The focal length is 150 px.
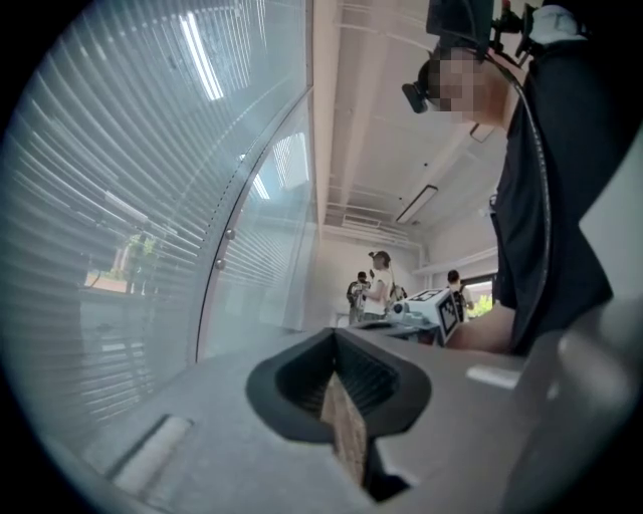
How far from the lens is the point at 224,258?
0.519m

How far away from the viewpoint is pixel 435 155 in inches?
94.78

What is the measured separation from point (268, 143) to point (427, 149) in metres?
3.364

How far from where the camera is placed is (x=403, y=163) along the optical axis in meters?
2.835

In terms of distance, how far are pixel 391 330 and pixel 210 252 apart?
1.788ft

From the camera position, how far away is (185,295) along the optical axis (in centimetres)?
34.4

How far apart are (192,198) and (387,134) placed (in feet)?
11.210

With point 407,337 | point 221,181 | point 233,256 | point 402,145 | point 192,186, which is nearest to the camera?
point 407,337

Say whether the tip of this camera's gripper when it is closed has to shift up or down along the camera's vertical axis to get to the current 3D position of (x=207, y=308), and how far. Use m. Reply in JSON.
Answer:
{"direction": "down", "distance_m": 0.131}

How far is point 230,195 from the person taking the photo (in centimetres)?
48.9

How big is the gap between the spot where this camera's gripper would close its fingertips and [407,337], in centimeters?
12.7

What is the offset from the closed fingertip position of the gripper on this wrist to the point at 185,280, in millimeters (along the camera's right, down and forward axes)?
(-405, 18, 234)

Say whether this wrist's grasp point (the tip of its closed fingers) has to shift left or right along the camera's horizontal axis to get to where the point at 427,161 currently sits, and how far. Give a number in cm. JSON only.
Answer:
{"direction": "right", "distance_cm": 224.0}

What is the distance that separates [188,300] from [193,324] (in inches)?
3.35

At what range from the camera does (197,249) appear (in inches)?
14.98

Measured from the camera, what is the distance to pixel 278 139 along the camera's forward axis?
2.431 feet

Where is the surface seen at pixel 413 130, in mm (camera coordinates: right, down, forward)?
(1698, -2390, 2120)

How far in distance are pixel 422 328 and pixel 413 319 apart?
0.027 m

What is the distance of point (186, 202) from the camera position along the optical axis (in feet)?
1.021

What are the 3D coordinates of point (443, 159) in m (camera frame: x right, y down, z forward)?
(2.473, -2.004, 2.320)

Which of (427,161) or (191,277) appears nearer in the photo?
(191,277)

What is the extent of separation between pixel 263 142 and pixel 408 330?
0.878 m

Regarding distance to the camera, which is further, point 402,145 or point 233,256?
point 402,145

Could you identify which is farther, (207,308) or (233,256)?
(233,256)

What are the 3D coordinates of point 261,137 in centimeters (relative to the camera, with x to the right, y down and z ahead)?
(-29.0, -55.9, 57.4)

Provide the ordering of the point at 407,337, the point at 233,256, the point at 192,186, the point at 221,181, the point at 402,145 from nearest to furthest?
the point at 407,337 < the point at 192,186 < the point at 221,181 < the point at 233,256 < the point at 402,145

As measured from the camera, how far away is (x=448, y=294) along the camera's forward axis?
19.2 cm
